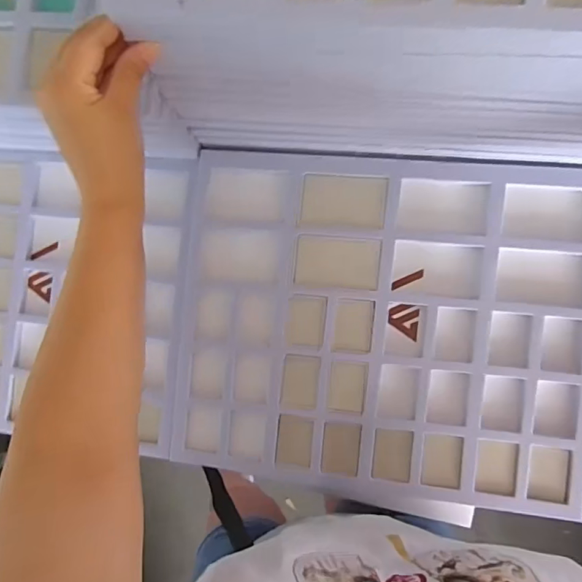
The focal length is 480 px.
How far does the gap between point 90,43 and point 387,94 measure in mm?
234

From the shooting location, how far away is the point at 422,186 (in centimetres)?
51.3

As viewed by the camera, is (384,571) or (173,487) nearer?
(384,571)

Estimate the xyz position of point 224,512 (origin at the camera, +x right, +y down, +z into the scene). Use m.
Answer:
(-0.075, 0.248, 0.512)

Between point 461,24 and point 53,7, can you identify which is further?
point 53,7

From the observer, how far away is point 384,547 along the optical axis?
1.071 ft

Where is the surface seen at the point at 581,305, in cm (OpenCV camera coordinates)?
(29.0, 1.6, 49.2)

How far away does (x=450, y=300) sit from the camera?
503 millimetres

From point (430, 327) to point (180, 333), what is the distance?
27.0 centimetres

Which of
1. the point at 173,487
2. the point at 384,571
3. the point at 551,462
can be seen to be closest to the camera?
the point at 384,571

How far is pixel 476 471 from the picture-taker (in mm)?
484

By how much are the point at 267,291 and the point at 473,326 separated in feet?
0.712

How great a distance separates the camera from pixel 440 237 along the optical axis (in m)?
0.510

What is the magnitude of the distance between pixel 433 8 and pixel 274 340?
0.323 metres

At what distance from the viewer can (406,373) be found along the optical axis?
494 mm

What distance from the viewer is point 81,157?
0.339m

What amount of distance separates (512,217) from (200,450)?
0.432 m

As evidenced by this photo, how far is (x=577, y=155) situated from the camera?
0.478 metres

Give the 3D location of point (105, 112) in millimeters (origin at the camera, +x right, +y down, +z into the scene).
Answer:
(-129, -123, 337)

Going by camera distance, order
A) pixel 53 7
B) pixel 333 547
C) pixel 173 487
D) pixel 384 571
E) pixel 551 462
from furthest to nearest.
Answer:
pixel 173 487 → pixel 551 462 → pixel 53 7 → pixel 333 547 → pixel 384 571

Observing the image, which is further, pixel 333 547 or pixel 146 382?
pixel 146 382

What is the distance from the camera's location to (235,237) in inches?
20.37

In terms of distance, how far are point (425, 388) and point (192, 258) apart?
28.6 centimetres
